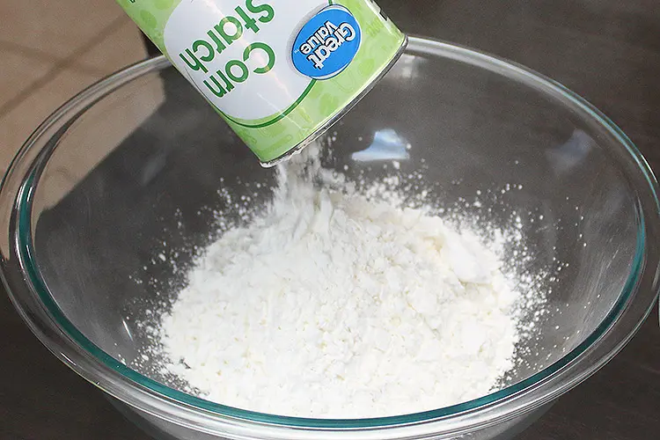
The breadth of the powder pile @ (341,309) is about 15 centimeters.
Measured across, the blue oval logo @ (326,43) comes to 3 centimeters.
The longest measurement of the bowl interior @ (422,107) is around 28 centimeters.
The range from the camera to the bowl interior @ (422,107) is 54 centimeters.
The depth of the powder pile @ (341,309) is 49 centimeters.
